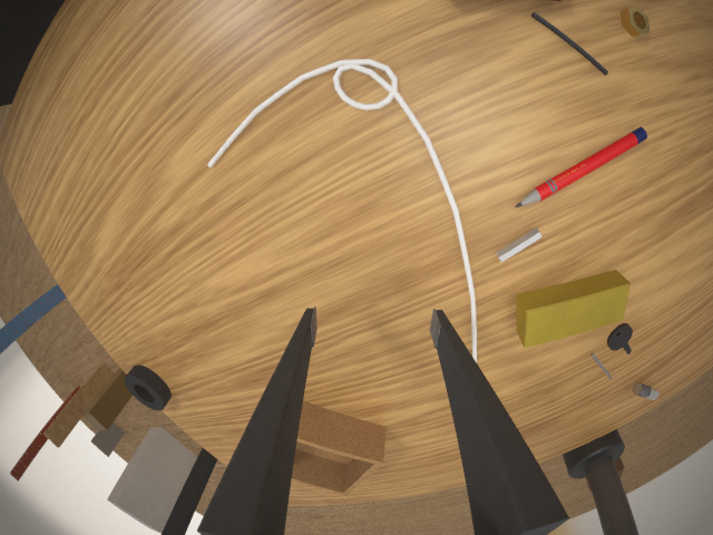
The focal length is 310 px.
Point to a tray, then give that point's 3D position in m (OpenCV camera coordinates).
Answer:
[339, 440], at (-0.016, 0.157, 0.254)

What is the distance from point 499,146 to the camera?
6.41 inches

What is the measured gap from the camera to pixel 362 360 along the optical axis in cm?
24.6

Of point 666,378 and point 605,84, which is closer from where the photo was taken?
point 605,84

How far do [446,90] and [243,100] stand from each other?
12.1 cm

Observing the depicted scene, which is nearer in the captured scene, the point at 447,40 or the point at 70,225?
the point at 447,40

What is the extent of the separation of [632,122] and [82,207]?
1.483 ft

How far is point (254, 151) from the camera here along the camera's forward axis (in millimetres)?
181

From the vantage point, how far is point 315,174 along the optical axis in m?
0.184

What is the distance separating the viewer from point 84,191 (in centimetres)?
20.6

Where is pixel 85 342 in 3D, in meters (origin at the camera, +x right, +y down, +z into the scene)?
(-1.988, 0.551, 1.651)

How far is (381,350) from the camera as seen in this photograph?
239mm

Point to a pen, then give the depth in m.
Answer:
(585,166), 0.150 m

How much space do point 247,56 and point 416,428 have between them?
0.341 metres

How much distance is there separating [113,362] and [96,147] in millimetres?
2247

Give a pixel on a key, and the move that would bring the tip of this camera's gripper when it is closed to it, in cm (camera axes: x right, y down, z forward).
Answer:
(621,338), offset (22.8, 3.5, 3.6)

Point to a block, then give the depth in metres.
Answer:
[570,308], 0.179 metres

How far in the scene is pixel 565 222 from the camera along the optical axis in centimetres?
17.6

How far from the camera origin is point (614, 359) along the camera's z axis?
22.2 cm

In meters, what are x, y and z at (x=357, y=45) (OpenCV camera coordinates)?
(0.000, -0.125, 0.146)

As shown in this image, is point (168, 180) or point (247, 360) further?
point (247, 360)
